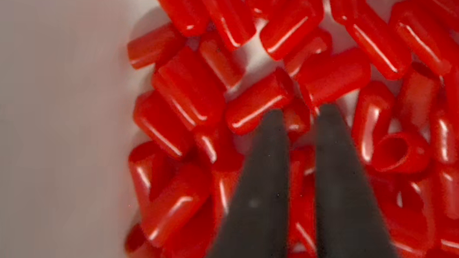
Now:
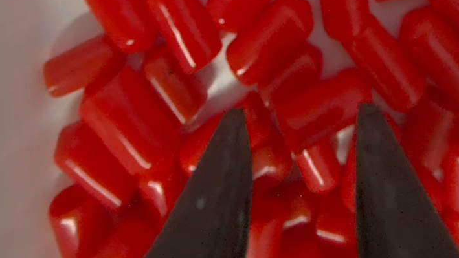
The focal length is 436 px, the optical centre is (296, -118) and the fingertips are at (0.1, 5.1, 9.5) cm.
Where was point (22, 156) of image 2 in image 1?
[108, 117]
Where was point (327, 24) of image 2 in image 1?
[334, 12]
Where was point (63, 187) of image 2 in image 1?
[138, 142]
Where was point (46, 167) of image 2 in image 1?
[127, 125]
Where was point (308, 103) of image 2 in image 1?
[321, 73]
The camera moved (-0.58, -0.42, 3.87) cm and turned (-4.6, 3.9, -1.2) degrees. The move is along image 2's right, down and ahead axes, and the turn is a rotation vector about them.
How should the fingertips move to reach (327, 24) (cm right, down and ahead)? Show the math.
Same point in image 1: (334, 12)
Lens distortion: small
With the camera's turn undone = (334, 12) rotated by (4.6, -3.9, 1.2) degrees = (301, -25)
Shift in y = -25 - 24 = -49 px
Pixels from centre = -25 - (-118) = 93 px
Depth = (focal length * move down - pixels from centre * move ahead) / shift = (436 * (-0.42) - 93 * 3.87) / (-49) = (-183.12 - 359.91) / (-49) = -543.03 / (-49) = 11.1 cm
Right of the camera ≈ 0.8 cm
Down from the camera ≈ 3.4 cm
From the fingertips = (right, down, depth) - fingertips = (0.8, 3.4, 11.1) - (0.1, 5.1, 9.5) = (0.7, -1.7, 1.6) cm
Between the fingers? no
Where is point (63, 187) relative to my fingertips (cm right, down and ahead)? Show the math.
Same point in image 1: (138, 142)
Lens distortion: small
With the camera's turn undone = (138, 142) rotated by (4.6, -3.9, 1.2) degrees = (106, 99)
Shift in y = 99 - 187 = -88 px
Pixels from centre = 99 - (-118) = 217 px
Depth = (focal length * move down - pixels from centre * move ahead) / shift = (436 * (-0.42) - 217 * 3.87) / (-88) = (-183.12 - 839.79) / (-88) = -1022.91 / (-88) = 11.6 cm
Right of the camera ≈ -6.2 cm
Down from the camera ≈ 7.6 cm
From the fingertips = (right, down, depth) - fingertips = (-6.2, 7.6, 11.6) - (0.1, 5.1, 9.5) = (-6.3, 2.5, 2.1) cm
Between the fingers? no
